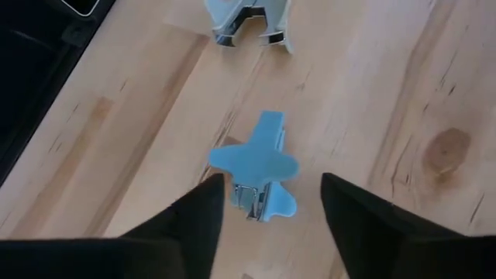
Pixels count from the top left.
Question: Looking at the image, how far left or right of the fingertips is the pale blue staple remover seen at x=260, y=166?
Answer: Left 8 mm.

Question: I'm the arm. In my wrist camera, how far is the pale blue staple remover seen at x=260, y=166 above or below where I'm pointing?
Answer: Up 7 mm.

